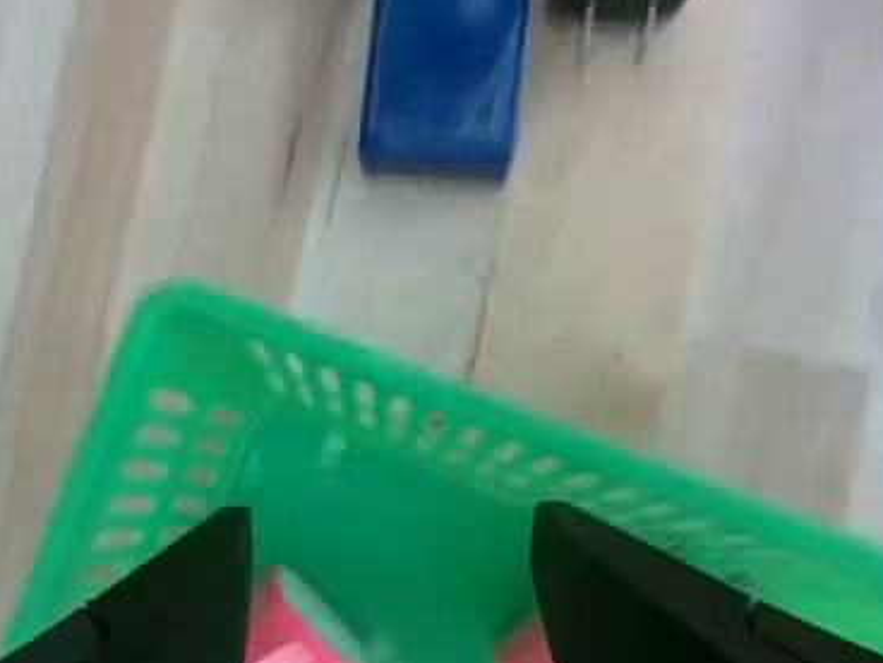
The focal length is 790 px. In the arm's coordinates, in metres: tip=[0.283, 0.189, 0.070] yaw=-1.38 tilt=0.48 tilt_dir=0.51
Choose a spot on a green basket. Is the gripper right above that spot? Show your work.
Green basket: at (392, 469)
Going straight down, the gripper lands at: (437, 522)
Offset right in the image ≈ -0.010 m
Offset up in the image ≈ 0.013 m
Image right, in the arm's axes = (cos(yaw), sin(yaw)) = (cos(-1.38), sin(-1.38)) = (0.190, -0.982)
Image up, in the arm's axes = (-sin(yaw), cos(yaw)) = (0.982, 0.190)
Move = offset right × image right + offset up × image up = -0.010 × (0.190, -0.982) + 0.013 × (0.982, 0.190) = (0.011, 0.012) m
Target = tip + move = (0.283, 0.189) + (0.011, 0.012) = (0.294, 0.201) m
Length of the move = √(0.011² + 0.012²) = 0.016 m
Lined up (within 0.02 m)? 0.016 < 0.02, so yes
